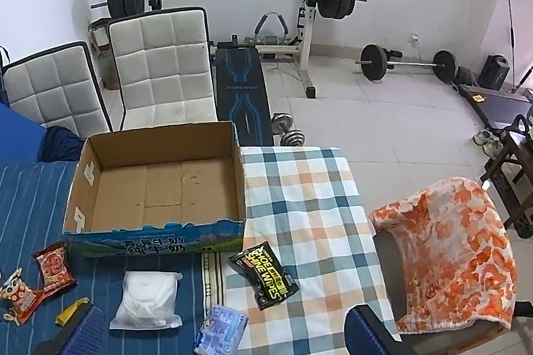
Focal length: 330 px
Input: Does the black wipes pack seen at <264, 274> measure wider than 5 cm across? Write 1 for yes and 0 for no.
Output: 1
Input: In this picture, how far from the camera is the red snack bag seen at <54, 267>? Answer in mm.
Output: ~595 mm
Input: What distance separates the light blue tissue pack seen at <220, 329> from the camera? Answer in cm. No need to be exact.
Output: ~52 cm
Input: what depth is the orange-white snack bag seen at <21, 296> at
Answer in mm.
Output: ~549 mm
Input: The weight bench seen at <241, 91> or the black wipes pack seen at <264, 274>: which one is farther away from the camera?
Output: the weight bench
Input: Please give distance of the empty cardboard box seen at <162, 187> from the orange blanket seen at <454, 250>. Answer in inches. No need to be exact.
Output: ~27 in
